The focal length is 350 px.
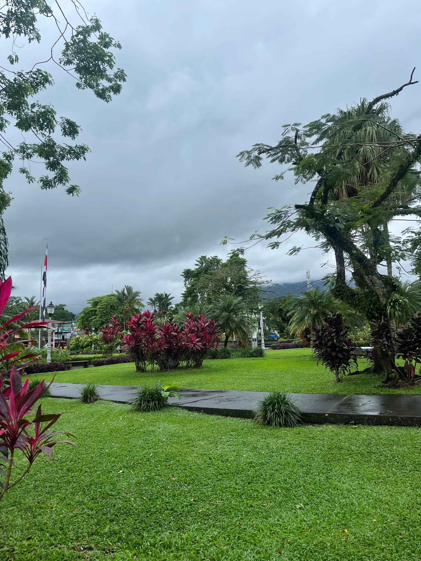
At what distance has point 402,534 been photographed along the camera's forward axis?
6.82 ft

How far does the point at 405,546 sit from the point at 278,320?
2953 cm

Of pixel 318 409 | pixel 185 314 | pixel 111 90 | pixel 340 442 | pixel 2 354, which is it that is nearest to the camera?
pixel 2 354

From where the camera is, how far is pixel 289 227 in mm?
6886

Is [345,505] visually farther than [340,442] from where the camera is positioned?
No

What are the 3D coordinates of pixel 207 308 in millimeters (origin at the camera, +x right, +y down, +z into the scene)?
(-158, 1717, 21561)

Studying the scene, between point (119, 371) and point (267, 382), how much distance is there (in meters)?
7.44

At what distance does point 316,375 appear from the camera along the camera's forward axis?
374 inches

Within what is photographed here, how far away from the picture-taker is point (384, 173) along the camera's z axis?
24.4 feet

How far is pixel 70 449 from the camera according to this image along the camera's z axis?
380 cm

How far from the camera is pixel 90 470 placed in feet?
10.4

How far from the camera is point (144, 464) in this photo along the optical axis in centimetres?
322

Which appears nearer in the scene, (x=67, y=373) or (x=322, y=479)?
(x=322, y=479)

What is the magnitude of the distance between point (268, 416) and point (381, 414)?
1367mm

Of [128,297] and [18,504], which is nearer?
[18,504]

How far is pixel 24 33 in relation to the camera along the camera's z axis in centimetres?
707

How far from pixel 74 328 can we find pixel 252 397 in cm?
7666

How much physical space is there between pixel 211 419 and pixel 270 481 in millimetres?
2086

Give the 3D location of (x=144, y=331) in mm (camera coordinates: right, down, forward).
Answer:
(-2222, 1731, 11636)

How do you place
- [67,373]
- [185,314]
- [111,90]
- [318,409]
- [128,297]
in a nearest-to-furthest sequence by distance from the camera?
1. [318,409]
2. [111,90]
3. [67,373]
4. [185,314]
5. [128,297]

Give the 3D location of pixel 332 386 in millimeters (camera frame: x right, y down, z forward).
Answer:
(2553, 2211, 7254)

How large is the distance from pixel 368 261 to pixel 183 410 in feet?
16.9

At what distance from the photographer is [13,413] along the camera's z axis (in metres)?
1.78
